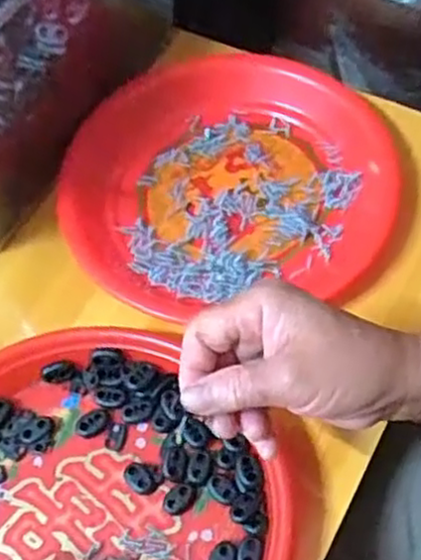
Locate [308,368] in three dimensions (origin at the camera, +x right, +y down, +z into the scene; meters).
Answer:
(0.044, 0.040, 0.309)

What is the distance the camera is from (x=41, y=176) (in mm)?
502

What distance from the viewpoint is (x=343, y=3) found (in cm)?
103.1

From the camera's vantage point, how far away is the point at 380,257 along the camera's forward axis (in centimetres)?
48.3

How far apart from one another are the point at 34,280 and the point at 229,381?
0.780ft

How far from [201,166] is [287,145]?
0.066m

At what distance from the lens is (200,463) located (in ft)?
1.340

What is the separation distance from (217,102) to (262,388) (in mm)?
310

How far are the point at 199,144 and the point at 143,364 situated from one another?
0.191 m

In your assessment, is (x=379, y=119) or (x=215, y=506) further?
(x=379, y=119)

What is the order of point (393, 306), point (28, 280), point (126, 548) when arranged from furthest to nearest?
point (28, 280)
point (393, 306)
point (126, 548)

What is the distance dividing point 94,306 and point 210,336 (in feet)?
0.579

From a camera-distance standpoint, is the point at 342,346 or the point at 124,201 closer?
the point at 342,346

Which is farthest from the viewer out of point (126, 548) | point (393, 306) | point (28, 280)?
point (28, 280)

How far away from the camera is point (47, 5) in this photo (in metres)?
0.500

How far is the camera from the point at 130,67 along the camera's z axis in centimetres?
55.5

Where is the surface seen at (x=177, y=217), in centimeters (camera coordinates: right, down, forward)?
(-2.2, -4.1, 51.9)

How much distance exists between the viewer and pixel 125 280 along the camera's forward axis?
483 millimetres

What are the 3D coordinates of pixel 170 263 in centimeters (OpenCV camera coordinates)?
(-2.6, -0.9, 49.5)

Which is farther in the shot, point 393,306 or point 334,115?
point 334,115

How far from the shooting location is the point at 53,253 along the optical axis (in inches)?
20.44

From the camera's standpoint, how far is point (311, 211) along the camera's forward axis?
0.509 m

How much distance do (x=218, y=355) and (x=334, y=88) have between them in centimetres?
28.7
